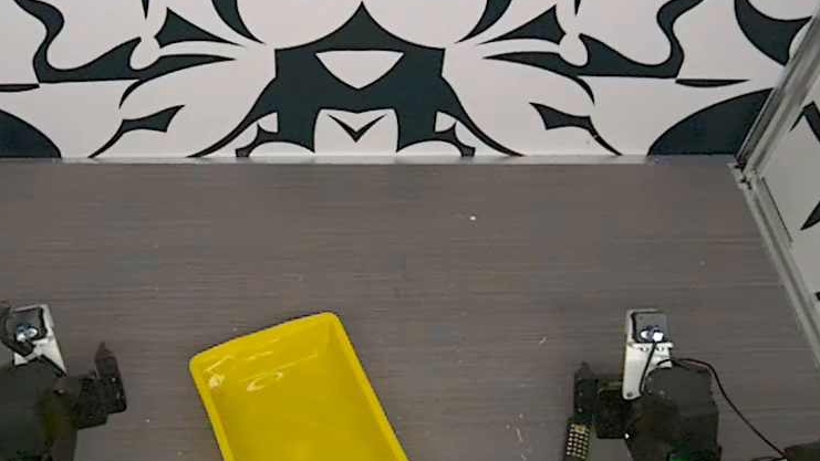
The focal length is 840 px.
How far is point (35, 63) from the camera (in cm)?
115.1
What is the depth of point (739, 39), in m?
1.129
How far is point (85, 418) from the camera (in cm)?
87.6
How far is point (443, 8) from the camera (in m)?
1.087
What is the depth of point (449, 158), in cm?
128.4
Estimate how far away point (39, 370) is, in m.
0.757
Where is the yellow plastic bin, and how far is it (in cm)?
(309, 453), 95.5 cm
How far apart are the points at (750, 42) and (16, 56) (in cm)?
100.0
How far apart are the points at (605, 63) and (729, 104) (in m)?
0.202
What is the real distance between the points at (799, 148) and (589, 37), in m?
0.346
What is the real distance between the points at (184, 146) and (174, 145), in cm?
1.6
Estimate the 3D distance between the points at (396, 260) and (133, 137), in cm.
43.6
